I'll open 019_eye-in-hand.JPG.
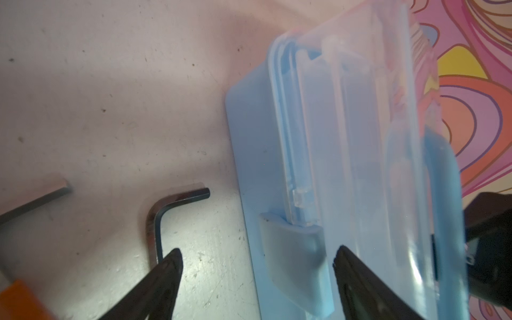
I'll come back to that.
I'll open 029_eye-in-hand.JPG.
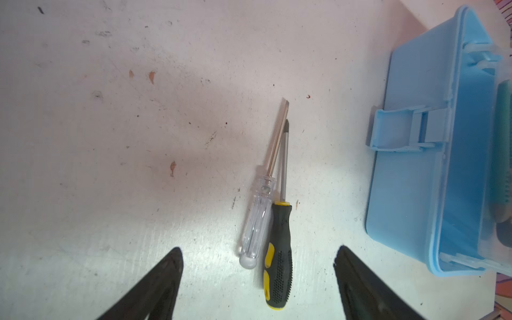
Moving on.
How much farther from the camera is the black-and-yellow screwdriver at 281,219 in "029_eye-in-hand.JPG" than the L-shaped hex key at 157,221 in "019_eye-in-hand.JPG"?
4.0 cm
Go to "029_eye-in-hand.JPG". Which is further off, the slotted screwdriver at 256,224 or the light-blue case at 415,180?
the light-blue case
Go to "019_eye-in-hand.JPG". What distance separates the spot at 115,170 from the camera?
11.1 cm
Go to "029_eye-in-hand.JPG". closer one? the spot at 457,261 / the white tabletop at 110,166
the white tabletop at 110,166
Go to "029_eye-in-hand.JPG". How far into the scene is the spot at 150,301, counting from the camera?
6.7 cm
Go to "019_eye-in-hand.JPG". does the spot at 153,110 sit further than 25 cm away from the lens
no
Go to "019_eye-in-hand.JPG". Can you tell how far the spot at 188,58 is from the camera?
14.2 cm
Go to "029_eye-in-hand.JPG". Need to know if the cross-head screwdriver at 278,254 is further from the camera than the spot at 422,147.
no
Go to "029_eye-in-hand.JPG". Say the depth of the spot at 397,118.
21.3 cm
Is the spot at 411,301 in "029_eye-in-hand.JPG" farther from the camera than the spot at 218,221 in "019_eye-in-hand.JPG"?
yes
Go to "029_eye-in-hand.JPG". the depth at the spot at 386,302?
6.1 cm
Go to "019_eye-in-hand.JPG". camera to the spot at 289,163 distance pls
10.2 cm
